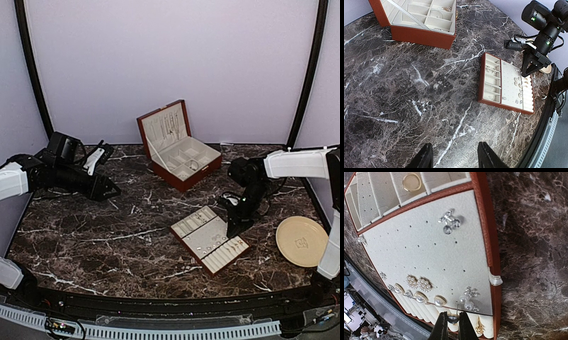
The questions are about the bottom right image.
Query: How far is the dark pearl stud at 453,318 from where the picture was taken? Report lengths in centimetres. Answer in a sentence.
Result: The distance from the camera to the dark pearl stud at 453,318 is 8.0 centimetres.
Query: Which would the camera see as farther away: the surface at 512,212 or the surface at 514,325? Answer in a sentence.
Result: Checking the surface at 512,212 against the surface at 514,325, the farther from the camera turns out to be the surface at 514,325.
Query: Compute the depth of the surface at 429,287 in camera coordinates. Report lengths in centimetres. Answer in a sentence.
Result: The surface at 429,287 sits 9.4 centimetres from the camera.
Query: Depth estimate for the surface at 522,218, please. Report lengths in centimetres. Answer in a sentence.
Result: The picture puts the surface at 522,218 at a depth of 6.2 centimetres.
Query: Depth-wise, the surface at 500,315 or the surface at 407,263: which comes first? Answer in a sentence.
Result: Of the surface at 500,315 and the surface at 407,263, the one in front from the camera's view is the surface at 407,263.
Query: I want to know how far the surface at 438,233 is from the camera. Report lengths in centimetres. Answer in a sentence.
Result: From the viewpoint of this photo, the surface at 438,233 is 6.6 centimetres away.
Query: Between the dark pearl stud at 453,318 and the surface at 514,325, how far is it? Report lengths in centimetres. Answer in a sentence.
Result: Taking depth into account, the surface at 514,325 and the dark pearl stud at 453,318 are 9.3 centimetres apart.
